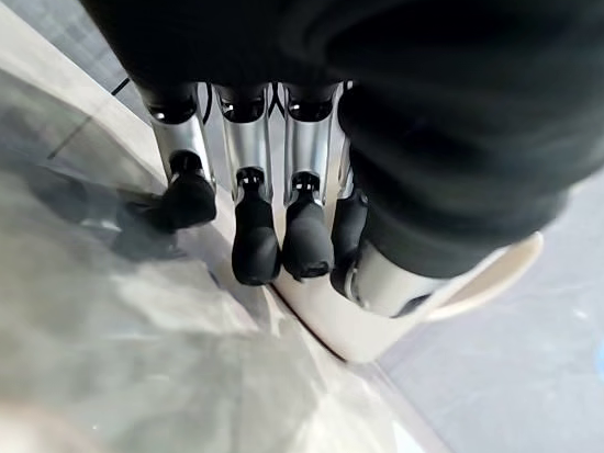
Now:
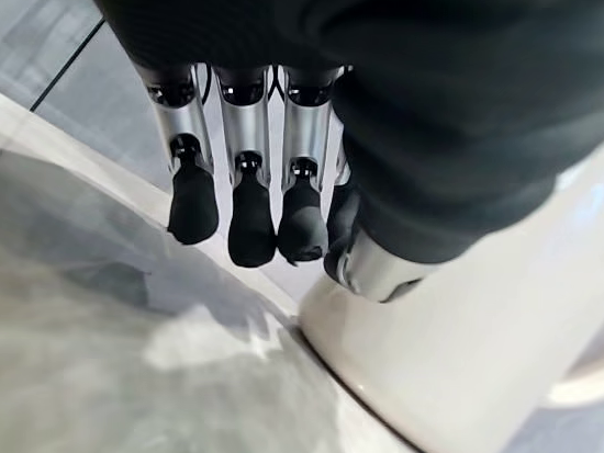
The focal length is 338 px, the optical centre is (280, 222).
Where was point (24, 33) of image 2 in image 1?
hidden
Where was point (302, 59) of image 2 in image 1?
on the gripper
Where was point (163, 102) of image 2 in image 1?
on the gripper
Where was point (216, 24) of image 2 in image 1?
on the gripper
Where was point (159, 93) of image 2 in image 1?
on the gripper
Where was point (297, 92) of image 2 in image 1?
on the gripper
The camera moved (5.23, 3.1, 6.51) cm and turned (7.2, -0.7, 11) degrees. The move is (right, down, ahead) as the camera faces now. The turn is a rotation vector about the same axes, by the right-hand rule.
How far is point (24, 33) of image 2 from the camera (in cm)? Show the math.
Match in image 1: hidden, so can't triangulate
Depth ≈ 35.5 cm
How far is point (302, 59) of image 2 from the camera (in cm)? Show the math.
Match in image 1: it moves with the camera, so can't triangulate
Depth ≈ 7.3 cm
